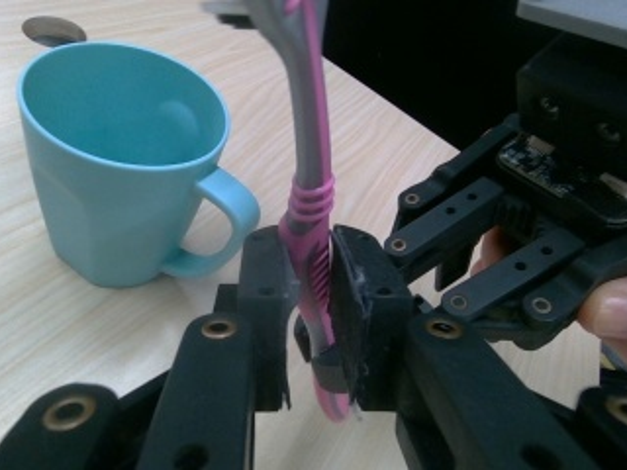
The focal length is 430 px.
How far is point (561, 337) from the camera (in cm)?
33.4
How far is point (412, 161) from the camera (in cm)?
42.6
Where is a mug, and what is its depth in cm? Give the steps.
Pixel: (126, 114)
Opposite edges: (103, 44), (168, 272)
Apparent size = √((168 − 103)² + (272 − 44)²) = 237 px
True size ≈ 11.8 cm
Depth = focal length × true size ÷ apparent size = 430 × 11.8 ÷ 237 = 21.4 cm
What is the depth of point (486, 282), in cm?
13.2
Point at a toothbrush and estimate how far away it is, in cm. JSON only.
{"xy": [304, 239], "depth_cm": 8.8}
